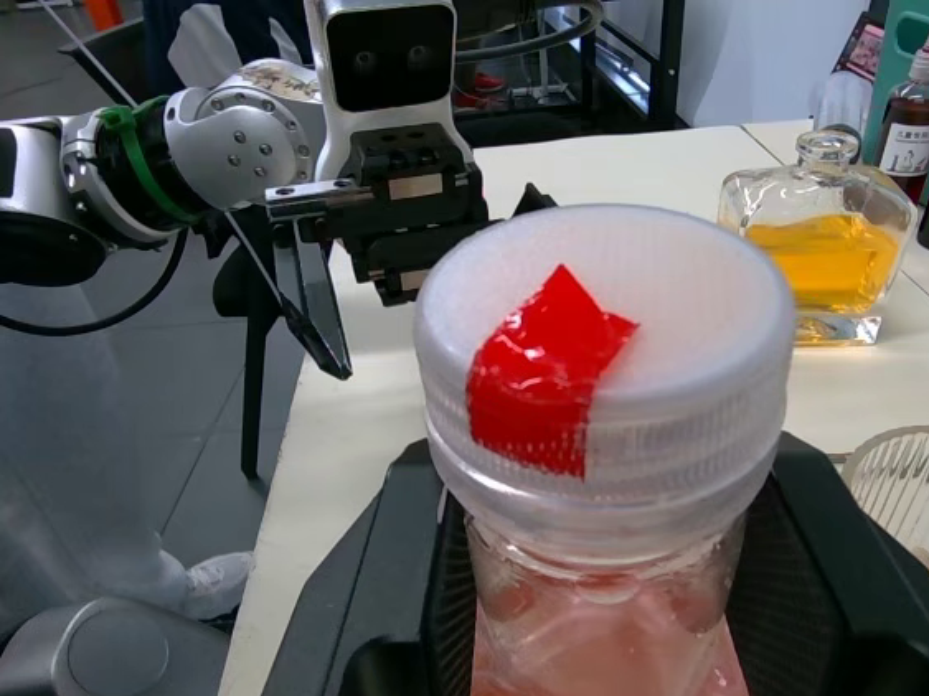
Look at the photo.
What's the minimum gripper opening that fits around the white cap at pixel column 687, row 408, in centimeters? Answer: Approximately 3.4 centimeters
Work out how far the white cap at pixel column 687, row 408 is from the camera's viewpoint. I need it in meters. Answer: Approximately 0.054 meters
